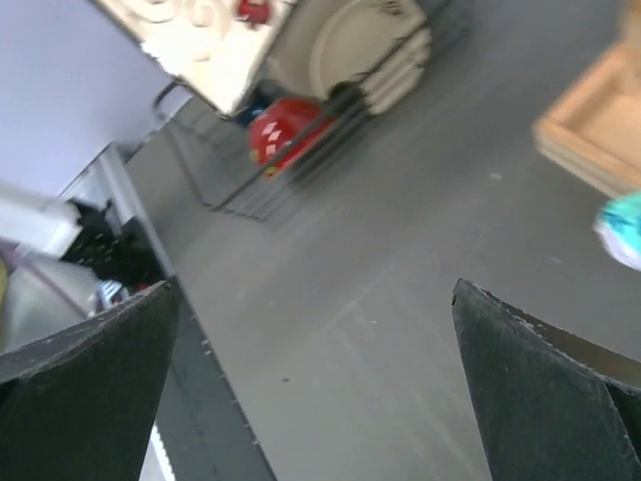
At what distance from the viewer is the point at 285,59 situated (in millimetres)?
539

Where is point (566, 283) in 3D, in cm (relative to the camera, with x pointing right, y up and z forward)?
(23.6, -4.1, 44.3)

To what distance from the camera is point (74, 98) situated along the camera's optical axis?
80.2cm

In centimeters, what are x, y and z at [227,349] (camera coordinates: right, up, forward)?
(-11.9, -13.9, 60.4)

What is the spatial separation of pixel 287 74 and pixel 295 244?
21.1 cm

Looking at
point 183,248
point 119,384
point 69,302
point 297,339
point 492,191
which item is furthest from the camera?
point 69,302

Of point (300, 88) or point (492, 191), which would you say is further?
point (300, 88)

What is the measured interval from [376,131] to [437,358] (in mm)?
298

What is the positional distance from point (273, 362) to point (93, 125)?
0.58 metres

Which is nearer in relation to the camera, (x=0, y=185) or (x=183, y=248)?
(x=0, y=185)

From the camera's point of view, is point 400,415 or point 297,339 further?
point 297,339

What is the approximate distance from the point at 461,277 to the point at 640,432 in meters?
0.44

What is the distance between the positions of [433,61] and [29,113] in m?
0.66

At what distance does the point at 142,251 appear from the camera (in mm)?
715

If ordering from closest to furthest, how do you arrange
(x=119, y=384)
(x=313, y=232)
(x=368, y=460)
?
1. (x=119, y=384)
2. (x=368, y=460)
3. (x=313, y=232)

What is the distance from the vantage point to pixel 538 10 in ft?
1.83

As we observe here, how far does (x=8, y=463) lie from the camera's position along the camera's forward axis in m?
0.07

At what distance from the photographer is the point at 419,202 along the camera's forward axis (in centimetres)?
54.6

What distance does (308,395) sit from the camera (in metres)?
0.53

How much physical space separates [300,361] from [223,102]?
1.073ft

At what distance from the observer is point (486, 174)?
1.701ft

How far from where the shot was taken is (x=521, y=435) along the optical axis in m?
0.10

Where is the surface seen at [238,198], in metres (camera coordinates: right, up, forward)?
(-0.120, 0.061, 0.686)
